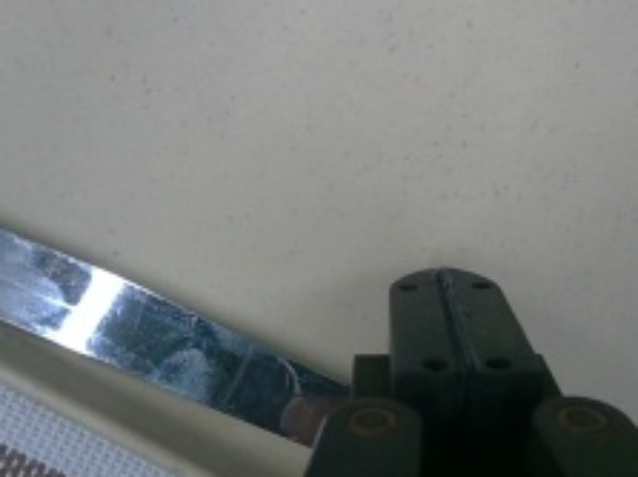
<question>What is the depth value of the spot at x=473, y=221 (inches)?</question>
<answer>The depth is 4.5in.</answer>
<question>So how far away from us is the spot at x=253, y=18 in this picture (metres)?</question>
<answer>Close to 0.117m.</answer>
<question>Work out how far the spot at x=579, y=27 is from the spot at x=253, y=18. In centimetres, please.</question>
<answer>Looks like 6.0cm.</answer>
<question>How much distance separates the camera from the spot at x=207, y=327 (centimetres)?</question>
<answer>Looks like 12.0cm.</answer>
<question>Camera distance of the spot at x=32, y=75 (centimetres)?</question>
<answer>It's about 12.0cm away.</answer>
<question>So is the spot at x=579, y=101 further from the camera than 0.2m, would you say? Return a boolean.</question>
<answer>False</answer>
